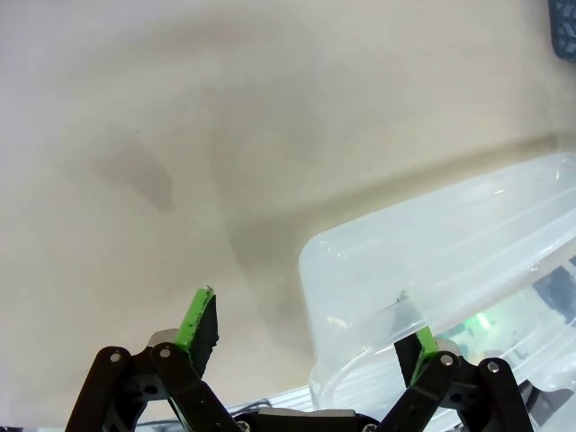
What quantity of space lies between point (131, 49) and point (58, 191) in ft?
0.279

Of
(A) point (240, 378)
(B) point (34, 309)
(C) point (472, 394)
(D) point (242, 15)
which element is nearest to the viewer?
(C) point (472, 394)

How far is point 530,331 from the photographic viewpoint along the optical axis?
0.382 meters

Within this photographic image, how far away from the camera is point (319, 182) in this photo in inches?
7.33

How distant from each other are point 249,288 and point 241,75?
133 millimetres

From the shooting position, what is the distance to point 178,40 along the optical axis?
0.428 ft

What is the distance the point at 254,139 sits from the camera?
16.4 centimetres

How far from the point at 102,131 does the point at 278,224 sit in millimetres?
112

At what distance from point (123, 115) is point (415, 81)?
15.9 cm

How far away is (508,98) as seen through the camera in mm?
189

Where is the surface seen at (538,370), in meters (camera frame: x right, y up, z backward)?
(0.378, -0.225, -0.349)

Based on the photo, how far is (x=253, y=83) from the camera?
0.491ft

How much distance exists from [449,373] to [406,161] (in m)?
0.136

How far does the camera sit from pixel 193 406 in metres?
0.078

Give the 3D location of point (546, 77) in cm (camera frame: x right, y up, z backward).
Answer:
(21.2, 11.7, -18.7)

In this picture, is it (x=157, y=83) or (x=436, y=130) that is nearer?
(x=157, y=83)

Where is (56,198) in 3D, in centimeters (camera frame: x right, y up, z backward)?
(-12.8, 1.2, -14.9)

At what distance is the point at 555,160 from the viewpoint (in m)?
0.234

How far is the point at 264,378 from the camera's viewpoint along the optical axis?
0.270 metres

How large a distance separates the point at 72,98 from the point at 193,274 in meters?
0.125

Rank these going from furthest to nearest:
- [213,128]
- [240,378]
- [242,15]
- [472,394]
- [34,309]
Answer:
[240,378] > [34,309] > [213,128] > [242,15] > [472,394]

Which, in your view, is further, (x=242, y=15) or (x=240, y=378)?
(x=240, y=378)

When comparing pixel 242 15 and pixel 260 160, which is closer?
pixel 242 15
